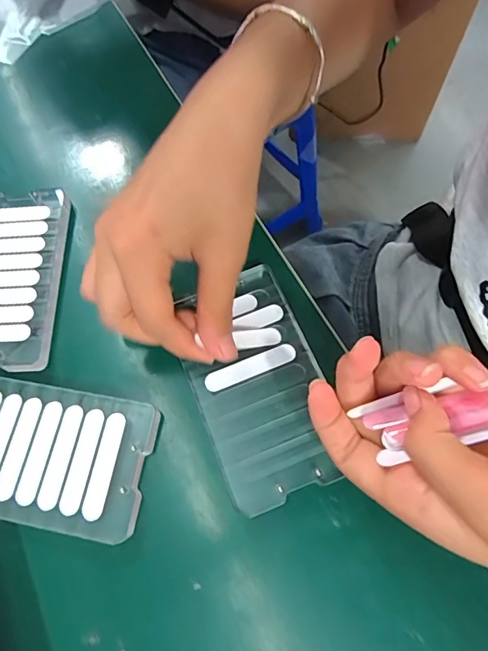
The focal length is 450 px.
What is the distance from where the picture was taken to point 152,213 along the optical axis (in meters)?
0.187

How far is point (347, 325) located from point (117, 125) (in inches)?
10.84

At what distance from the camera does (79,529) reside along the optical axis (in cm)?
22.3

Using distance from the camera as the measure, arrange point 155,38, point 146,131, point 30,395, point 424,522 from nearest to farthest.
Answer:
point 424,522 → point 30,395 → point 146,131 → point 155,38

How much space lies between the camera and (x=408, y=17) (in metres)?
0.316

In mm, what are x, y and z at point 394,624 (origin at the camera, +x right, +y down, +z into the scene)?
(68, 135, 215)

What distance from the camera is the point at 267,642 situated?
213 mm

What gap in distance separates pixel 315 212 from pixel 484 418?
916 mm

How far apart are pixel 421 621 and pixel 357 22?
0.324 meters

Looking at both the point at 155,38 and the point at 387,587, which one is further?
the point at 155,38

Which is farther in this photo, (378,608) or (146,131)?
(146,131)

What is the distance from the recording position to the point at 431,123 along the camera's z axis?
1111 millimetres

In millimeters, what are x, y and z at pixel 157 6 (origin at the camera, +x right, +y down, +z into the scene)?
(-92, -337, 456)

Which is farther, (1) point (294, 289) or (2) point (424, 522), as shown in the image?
(1) point (294, 289)

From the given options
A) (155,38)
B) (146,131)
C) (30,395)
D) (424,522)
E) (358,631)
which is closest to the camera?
(424,522)

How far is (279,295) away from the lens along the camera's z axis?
261 mm

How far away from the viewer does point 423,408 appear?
180 millimetres

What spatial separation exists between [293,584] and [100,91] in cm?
36.5

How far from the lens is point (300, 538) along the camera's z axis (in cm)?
22.7

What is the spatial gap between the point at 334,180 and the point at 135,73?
776 millimetres

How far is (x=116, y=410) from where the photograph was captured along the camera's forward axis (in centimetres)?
24.3

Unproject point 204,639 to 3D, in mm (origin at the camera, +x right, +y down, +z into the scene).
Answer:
(-18, 145, 216)

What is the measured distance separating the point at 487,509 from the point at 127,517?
0.160 metres
